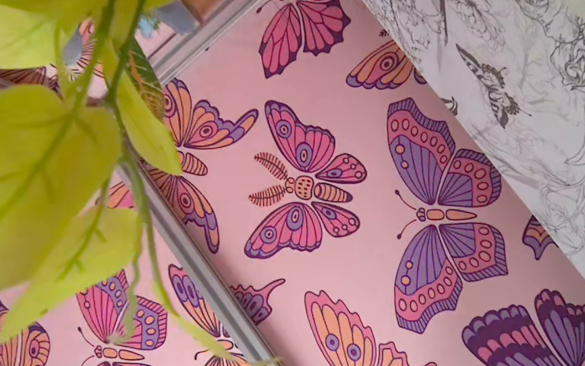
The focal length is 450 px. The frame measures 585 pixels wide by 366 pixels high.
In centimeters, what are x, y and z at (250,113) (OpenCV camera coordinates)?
(-6.2, -9.6, 68.3)

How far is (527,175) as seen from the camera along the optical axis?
1.546 feet

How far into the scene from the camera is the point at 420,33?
1.577 ft

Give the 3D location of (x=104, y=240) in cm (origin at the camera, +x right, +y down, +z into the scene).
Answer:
(-5.4, 1.6, 13.0)

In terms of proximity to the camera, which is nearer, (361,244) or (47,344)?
(361,244)

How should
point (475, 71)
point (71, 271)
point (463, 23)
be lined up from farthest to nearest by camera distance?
point (475, 71), point (463, 23), point (71, 271)

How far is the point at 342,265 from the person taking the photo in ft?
2.141

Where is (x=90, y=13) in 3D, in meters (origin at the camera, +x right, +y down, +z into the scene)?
(-0.064, -0.050, 0.148)

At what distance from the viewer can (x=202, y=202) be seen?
2.250ft

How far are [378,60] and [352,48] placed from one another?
1.64 inches

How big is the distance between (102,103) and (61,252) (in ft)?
0.147

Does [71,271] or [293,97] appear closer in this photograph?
[71,271]

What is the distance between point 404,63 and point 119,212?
0.584 meters

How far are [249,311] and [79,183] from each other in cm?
56.9

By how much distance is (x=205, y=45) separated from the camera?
2.264ft

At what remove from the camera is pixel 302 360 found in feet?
2.145

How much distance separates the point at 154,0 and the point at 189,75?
1.839ft

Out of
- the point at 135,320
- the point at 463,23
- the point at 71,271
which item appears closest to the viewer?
the point at 71,271

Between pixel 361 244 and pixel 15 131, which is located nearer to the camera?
pixel 15 131

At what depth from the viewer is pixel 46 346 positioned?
70.9cm

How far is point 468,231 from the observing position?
63.0 centimetres

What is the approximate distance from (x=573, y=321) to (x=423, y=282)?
0.203 m

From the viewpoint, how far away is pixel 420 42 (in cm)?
49.6
